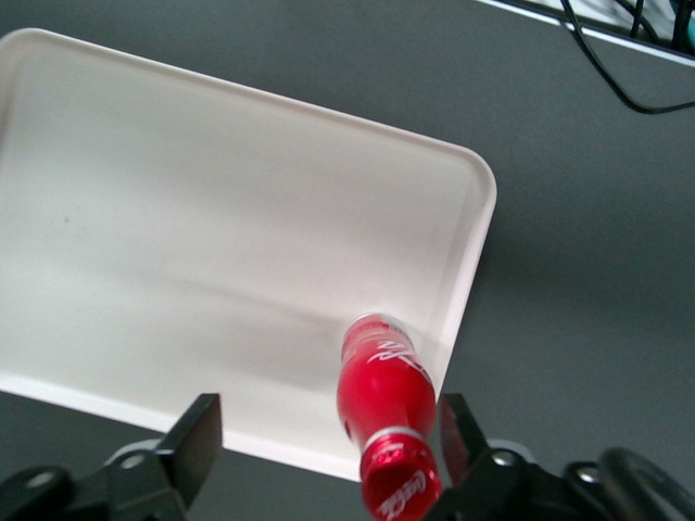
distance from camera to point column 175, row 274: 31.2 cm
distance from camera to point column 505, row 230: 31.8 cm
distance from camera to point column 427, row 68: 30.9 cm
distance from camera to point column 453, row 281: 31.9 cm
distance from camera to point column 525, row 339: 32.4 cm
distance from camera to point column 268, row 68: 30.5 cm
